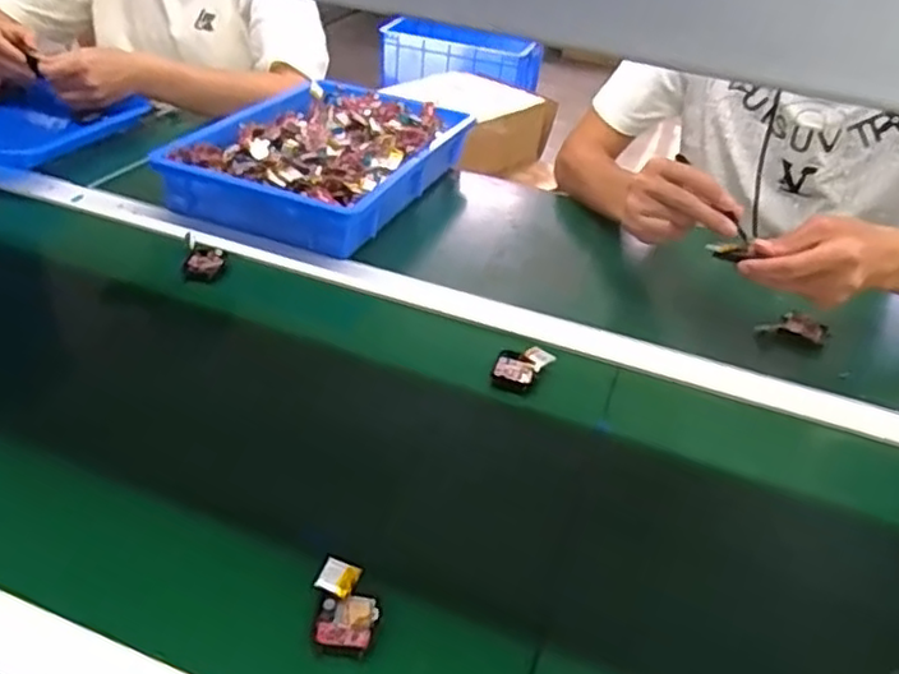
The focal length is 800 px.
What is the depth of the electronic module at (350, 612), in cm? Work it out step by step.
Endpoints: (345, 561), (345, 655)
Real span ≈ 5.6 cm
Apparent span = 655 - 561 = 94 px
Depth = focal length × real span / apparent span = 800 × 5.6 / 94 = 47.7 cm
